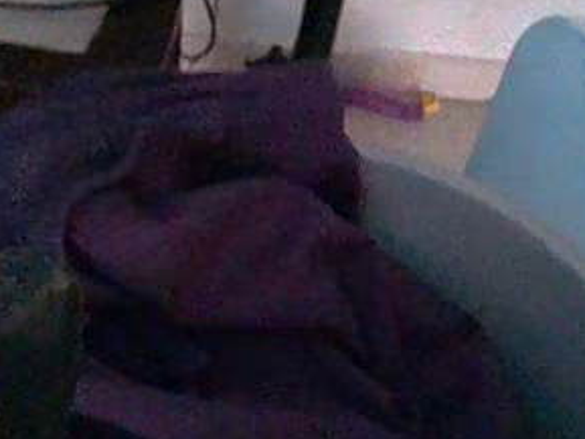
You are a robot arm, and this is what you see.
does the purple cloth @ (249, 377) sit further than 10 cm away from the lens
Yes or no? Yes.
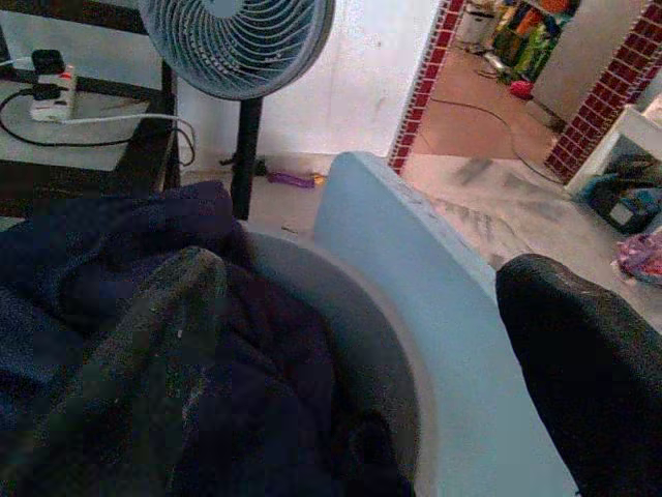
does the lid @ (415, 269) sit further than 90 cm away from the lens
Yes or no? No.
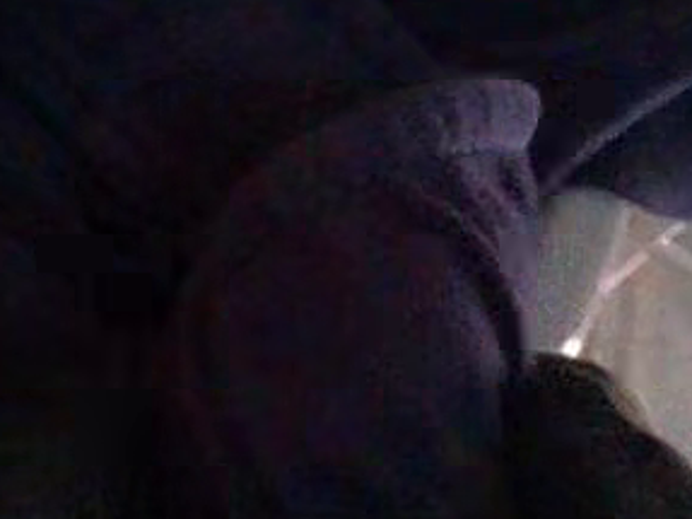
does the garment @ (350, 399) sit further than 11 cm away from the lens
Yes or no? No.
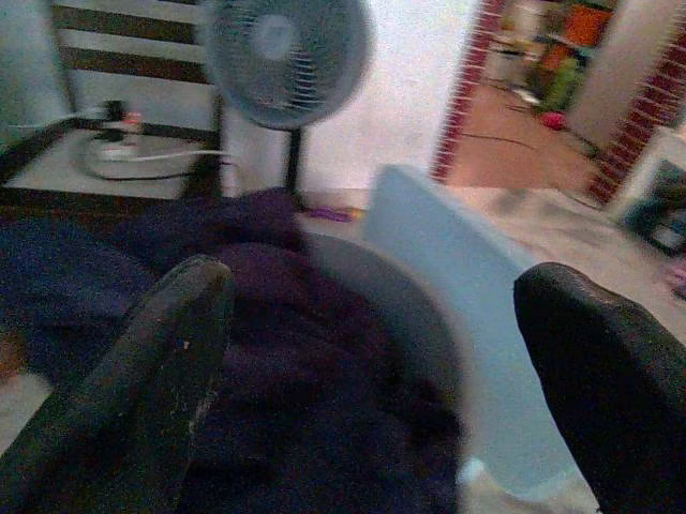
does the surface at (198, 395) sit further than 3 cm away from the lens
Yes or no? Yes.
